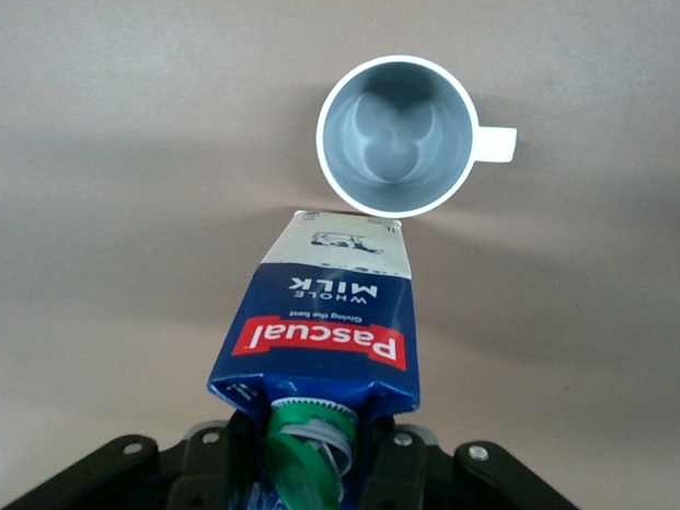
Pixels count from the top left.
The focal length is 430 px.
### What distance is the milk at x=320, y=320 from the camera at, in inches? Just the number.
5.6

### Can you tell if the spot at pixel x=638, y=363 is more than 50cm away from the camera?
No.

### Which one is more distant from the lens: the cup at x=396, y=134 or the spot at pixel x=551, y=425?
spot at pixel x=551, y=425

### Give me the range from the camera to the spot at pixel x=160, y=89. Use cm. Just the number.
31.8

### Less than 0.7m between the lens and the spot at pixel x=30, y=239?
Yes.

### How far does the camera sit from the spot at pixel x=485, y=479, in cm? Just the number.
9.7

